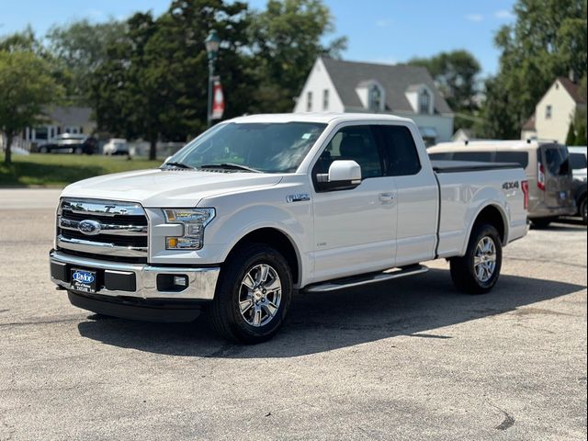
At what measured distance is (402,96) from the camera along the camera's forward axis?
67.9 m

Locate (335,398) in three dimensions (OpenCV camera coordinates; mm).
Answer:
(282, 1199, 5645)

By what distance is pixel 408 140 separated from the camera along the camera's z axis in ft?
29.5

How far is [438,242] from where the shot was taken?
9125mm

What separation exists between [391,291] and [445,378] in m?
3.78

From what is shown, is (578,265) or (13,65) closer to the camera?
(578,265)

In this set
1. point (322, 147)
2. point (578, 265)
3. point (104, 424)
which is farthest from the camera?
point (578, 265)

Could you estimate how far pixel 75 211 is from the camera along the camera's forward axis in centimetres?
700

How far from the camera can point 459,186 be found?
31.0 feet

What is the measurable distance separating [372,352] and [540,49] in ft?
246

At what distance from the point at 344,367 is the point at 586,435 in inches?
74.4

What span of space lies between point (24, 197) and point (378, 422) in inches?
813

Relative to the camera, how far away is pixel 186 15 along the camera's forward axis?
56562 mm

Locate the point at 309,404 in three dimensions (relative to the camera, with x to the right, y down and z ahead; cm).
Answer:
(10, 121, 549)

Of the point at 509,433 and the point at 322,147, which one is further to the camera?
the point at 322,147

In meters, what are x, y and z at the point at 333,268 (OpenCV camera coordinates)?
(0.37, 0.45, 7.82)

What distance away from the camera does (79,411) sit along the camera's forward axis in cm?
518

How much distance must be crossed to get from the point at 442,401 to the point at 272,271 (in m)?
2.09

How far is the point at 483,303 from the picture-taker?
940 centimetres

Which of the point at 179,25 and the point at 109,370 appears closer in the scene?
the point at 109,370

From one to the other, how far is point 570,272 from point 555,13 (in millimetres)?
69358

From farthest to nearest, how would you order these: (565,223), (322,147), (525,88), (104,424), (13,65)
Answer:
(525,88)
(13,65)
(565,223)
(322,147)
(104,424)

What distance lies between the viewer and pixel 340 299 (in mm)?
9352
